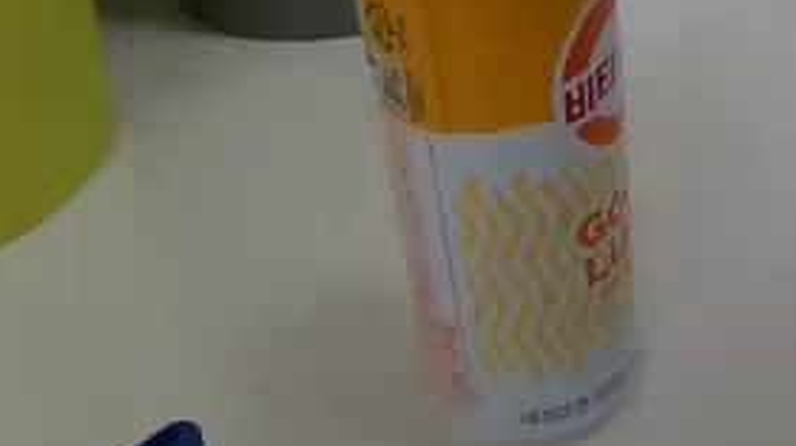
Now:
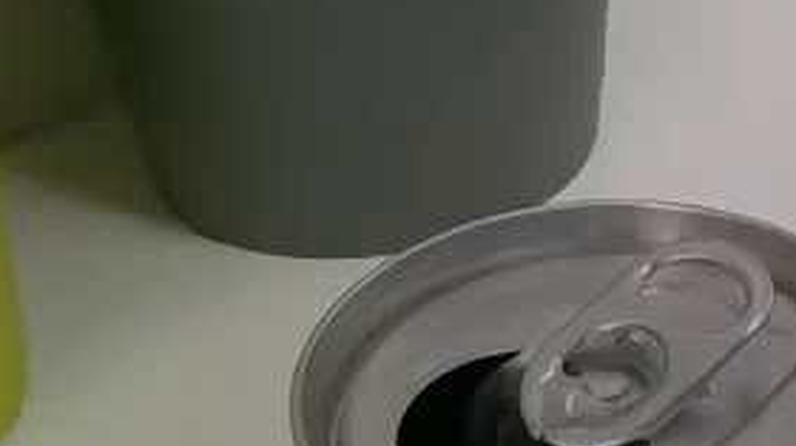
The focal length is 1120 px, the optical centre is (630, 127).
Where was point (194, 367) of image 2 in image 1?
[240, 107]
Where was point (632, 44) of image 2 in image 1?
out of view
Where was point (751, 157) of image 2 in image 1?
out of view
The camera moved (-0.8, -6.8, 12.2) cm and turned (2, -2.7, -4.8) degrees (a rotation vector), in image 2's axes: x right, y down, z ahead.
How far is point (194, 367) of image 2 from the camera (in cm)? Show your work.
Match in image 1: (240, 107)
Lens distortion: small
Corrected for the turn = (240, 107) rotated by (-2, 2.7, 4.8) degrees = (300, 116)
Parallax in y = 116 - 367 = -251 px
Pixels from centre = 116 - 127 = -11 px
Depth = (focal length * move down - pixels from centre * move ahead) / parallax = (1120 * (-6.8) - (-11) * 12.2) / (-251) = (-7616 - (-134.2)) / (-251) = -7481.8 / (-251) = 29.8 cm
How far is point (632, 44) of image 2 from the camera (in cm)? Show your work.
Match in image 1: out of view, so can't triangulate
Depth by eye: about 47.3 cm
